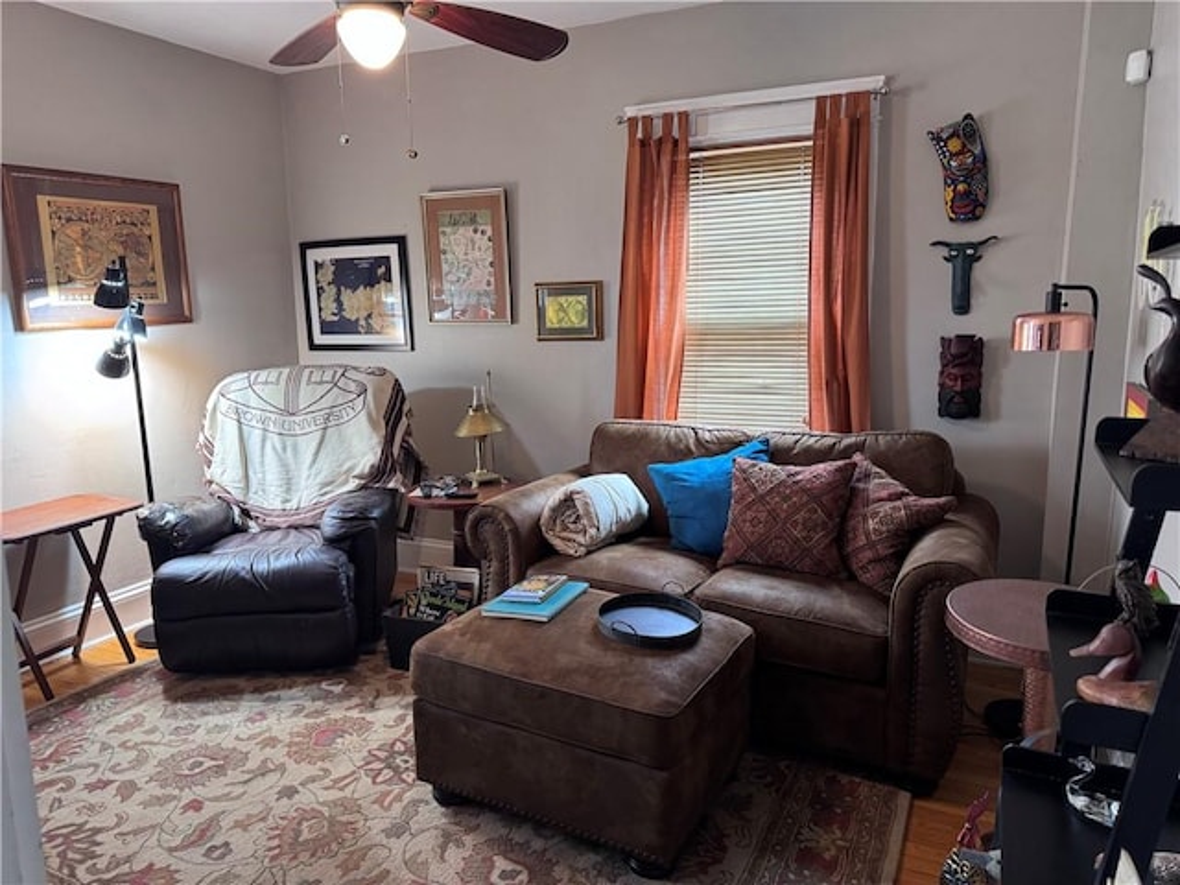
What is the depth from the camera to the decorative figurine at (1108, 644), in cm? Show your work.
Opposite edges: (1121, 560), (1123, 708)
Real span across the line of sight ≈ 19.6 cm
Span in pixels = √((1123 − 1121)² + (708 − 560)²) = 148 px
Focal length ≈ 790 px
Distance from the camera = focal length × real span ÷ span in pixels = 790 × 19.6 ÷ 148 = 104.6 cm
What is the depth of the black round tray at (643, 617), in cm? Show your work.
Opposite edges: (597, 616), (703, 624)
Real span across the line of sight ≈ 30.2 cm
Span in pixels = √((703 − 597)² + (624 − 616)²) = 106 px
Distance from the camera = focal length × real span ÷ span in pixels = 790 × 30.2 ÷ 106 = 225.1 cm
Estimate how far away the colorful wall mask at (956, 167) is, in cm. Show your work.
Opposite edges: (952, 122), (975, 221)
Real span across the line of sight ≈ 37.5 cm
Span in pixels = √((975 − 952)² + (221 − 122)²) = 102 px
Distance from the camera = focal length × real span ÷ span in pixels = 790 × 37.5 ÷ 102 = 290.4 cm
